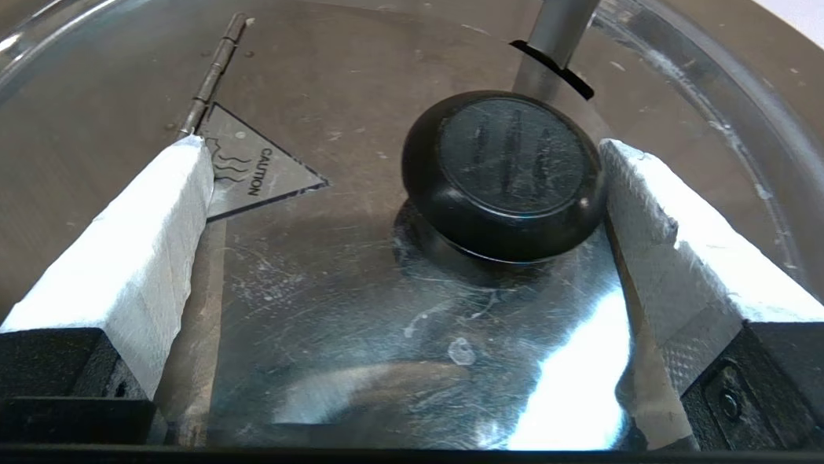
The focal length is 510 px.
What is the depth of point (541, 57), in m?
0.159
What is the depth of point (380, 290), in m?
0.118
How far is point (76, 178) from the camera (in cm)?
13.2
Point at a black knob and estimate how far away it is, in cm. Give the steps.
Pixel: (502, 166)
Endpoints: (403, 176), (603, 176)
Span in the image = 603 − 403 = 200 px
Real span ≈ 4.2 cm
Distance from the camera = focal length × real span ÷ span in the image = 510 × 4.2 ÷ 200 = 10.7 cm
